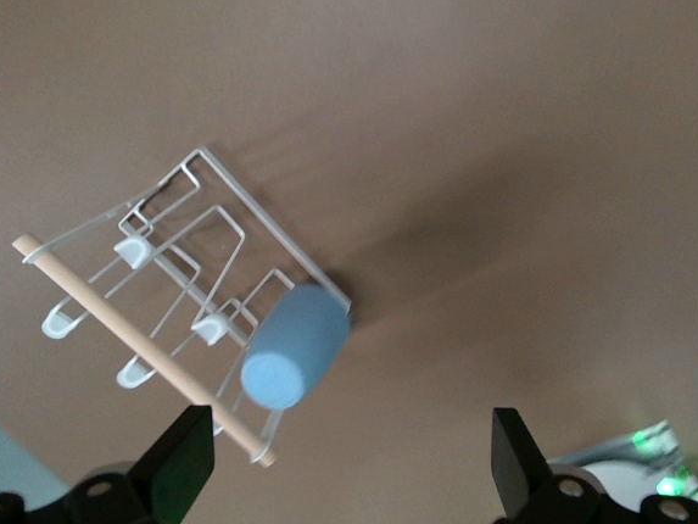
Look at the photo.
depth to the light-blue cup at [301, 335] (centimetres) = 40
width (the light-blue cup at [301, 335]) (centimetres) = 7
